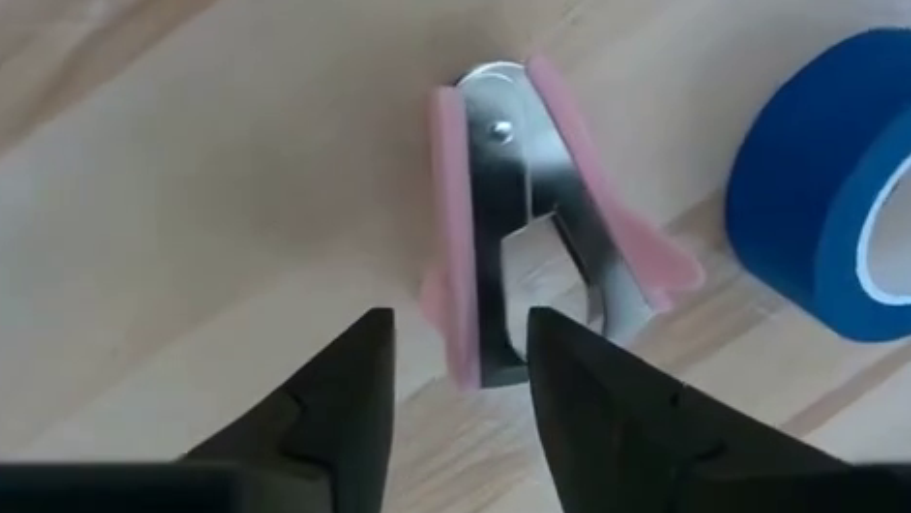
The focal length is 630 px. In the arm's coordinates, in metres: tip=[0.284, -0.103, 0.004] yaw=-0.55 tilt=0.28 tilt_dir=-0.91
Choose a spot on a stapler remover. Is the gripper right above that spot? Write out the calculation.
Stapler remover: pixel (530, 213)
Spot straight below the gripper: (466, 328)
Error right in the picture ~ 0.012 m
Error up in the picture ~ 0.019 m
Picture right, in the arm's axes = (cos(yaw), sin(yaw)) = (cos(-0.55), sin(-0.55)) = (0.853, -0.523)
Picture up, in the arm's axes = (-sin(yaw), cos(yaw)) = (0.523, 0.853)
Move = error right * picture right + error up * picture up = 0.012 * (0.853, -0.523) + 0.019 * (0.523, 0.853) = (0.020, 0.010) m
New position = tip + move = (0.284, -0.103) + (0.020, 0.010) = (0.304, -0.093) m
Length of the move = sqrt(0.020**2 + 0.010**2) = 0.022 m
Lined up (within 0.02 m)? 0.022 >= 0.02, so no
